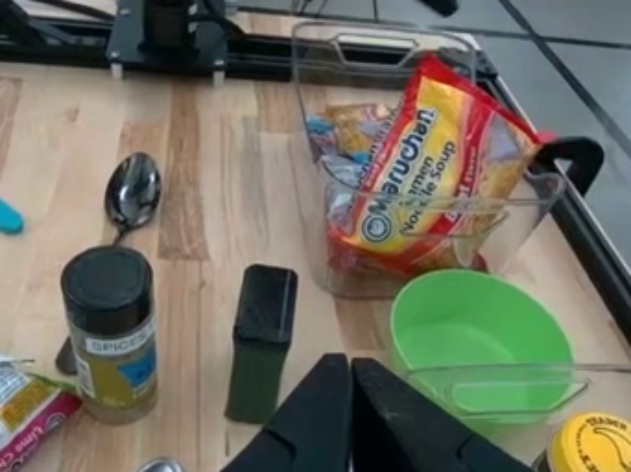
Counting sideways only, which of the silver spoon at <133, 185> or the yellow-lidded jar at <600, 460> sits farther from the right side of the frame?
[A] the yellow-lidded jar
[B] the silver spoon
B
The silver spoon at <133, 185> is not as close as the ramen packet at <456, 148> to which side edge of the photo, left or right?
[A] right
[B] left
A
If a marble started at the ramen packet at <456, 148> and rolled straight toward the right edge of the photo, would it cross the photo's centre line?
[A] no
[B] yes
A
